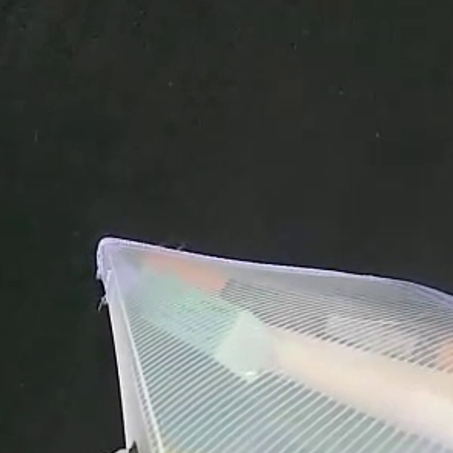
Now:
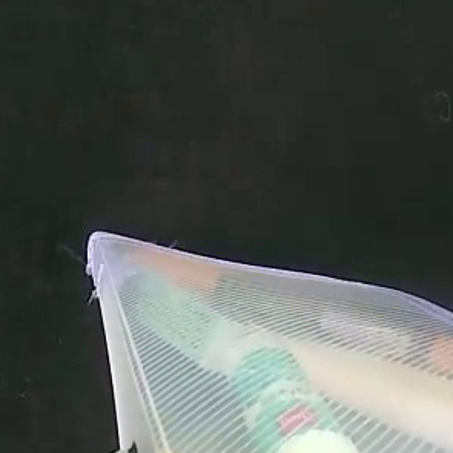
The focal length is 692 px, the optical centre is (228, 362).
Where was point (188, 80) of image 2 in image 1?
[443, 245]
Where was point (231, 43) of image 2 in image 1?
out of view
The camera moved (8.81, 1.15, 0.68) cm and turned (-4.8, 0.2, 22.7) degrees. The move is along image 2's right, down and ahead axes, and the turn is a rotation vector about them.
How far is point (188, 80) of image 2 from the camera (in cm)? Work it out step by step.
Match in image 1: (443, 245)
Lens distortion: small
Without the rotation = (443, 245) rotated by (4.8, -0.2, -22.7) degrees = (371, 110)
Disparity in x = 371 - 188 = 183 px
Pixels from centre = 371 - 228 = 143 px
Depth = (focal length · move right - pixels from centre · move ahead) / disparity = (692 · 8.81 - 143 · 0.68) / 183 = (6096.52 - 97.24) / 183 = 5999.28 / 183 = 32.8 cm
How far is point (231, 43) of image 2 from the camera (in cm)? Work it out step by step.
Match in image 1: out of view, so can't triangulate
Estimated depth ≈ 33.8 cm
